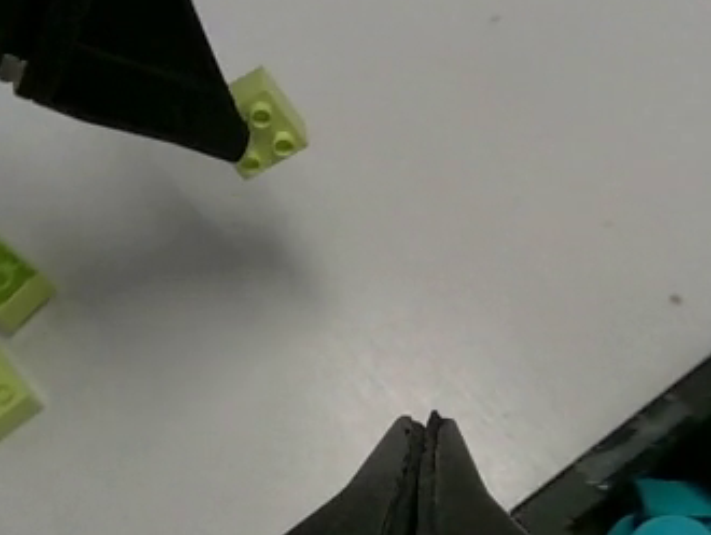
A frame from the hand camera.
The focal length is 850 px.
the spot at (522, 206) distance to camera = 46.7 centimeters
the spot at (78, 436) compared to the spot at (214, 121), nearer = The spot at (214, 121)
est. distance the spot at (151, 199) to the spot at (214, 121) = 16.4 centimeters
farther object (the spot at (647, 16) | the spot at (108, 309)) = The spot at (647, 16)
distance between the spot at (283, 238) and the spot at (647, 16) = 26.7 centimeters
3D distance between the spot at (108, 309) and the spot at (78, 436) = 6.8 centimeters
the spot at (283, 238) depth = 46.6 centimeters
